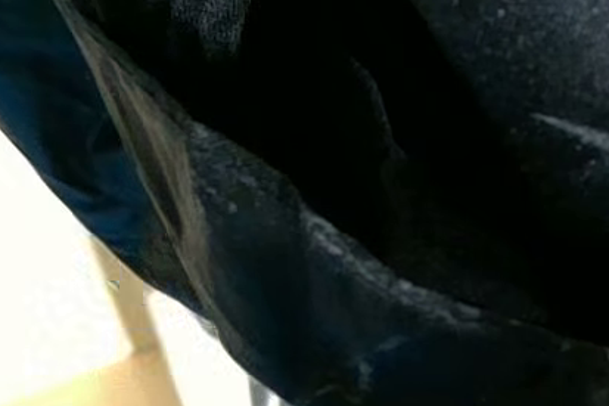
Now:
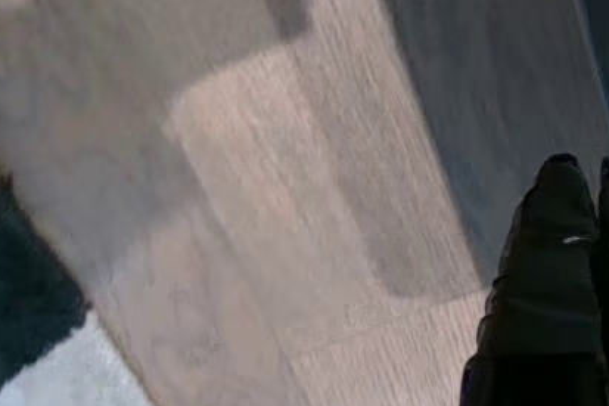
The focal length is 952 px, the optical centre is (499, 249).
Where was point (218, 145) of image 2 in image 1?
out of view
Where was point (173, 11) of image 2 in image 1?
out of view
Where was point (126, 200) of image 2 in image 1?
out of view
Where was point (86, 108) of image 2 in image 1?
out of view
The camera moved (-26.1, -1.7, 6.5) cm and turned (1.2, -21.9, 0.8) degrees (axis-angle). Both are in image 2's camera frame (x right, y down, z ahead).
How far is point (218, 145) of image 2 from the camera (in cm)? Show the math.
In image 1: out of view, so can't triangulate
Estimated depth ≈ 52.2 cm
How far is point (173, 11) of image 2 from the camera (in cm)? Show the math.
In image 1: out of view, so can't triangulate
Estimated depth ≈ 48.8 cm
